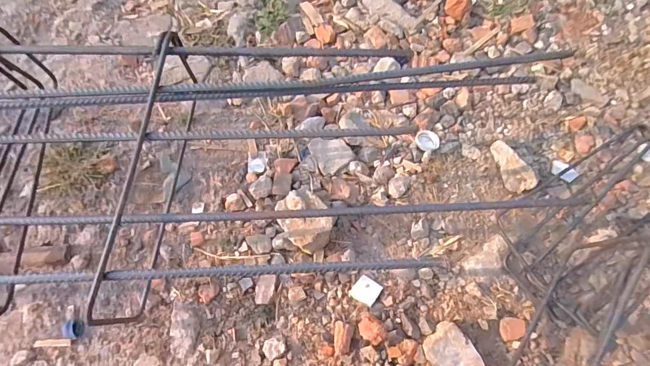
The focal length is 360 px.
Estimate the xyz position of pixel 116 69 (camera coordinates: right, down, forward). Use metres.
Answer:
(-0.391, -0.212, 0.681)

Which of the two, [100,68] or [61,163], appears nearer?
[61,163]

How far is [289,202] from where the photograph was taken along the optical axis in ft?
1.794

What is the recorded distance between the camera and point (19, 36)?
2.371 ft

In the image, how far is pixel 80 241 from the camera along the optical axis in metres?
0.569

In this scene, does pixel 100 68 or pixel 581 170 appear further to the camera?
pixel 100 68

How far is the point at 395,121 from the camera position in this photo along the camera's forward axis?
2.095 feet

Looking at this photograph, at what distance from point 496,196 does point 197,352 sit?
510mm

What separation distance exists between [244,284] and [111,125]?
37.6 centimetres

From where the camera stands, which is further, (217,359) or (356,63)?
(356,63)

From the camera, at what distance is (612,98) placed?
0.648 meters

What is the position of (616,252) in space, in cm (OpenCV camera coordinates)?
(44.2, 10.5, 54.9)

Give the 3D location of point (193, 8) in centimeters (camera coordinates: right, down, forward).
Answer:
(-26.7, -35.4, 73.6)

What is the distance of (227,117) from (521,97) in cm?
53.4

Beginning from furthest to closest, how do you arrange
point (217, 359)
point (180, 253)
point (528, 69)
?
point (528, 69) → point (180, 253) → point (217, 359)

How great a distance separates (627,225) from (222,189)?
64.8cm

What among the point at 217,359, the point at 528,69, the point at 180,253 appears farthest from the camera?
the point at 528,69

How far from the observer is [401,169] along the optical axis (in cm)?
61.2

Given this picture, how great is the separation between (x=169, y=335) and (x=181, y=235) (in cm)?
14.5

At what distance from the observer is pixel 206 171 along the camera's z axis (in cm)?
61.6

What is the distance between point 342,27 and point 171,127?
0.380 m

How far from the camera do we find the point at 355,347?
19.94 inches

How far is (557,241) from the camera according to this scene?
56.5cm
